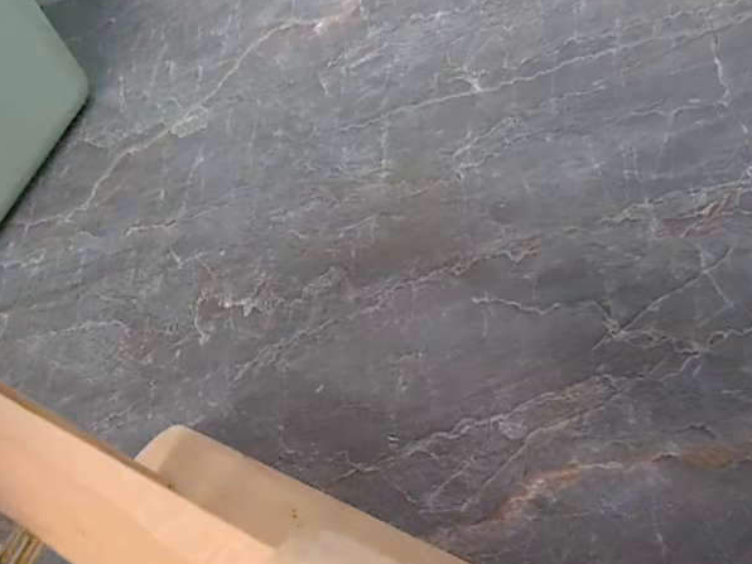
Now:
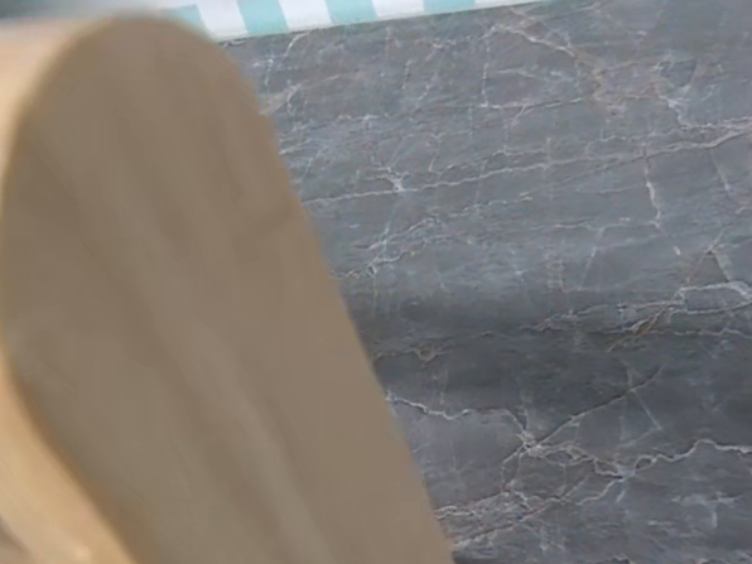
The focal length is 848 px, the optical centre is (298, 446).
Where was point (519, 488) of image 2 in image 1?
[607, 371]
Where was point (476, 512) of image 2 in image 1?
[571, 396]
